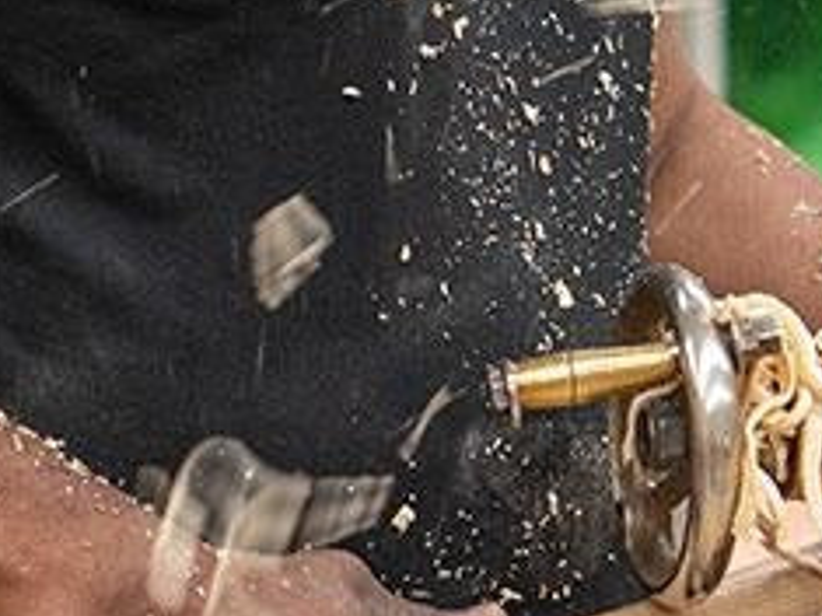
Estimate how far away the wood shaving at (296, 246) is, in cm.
405.1
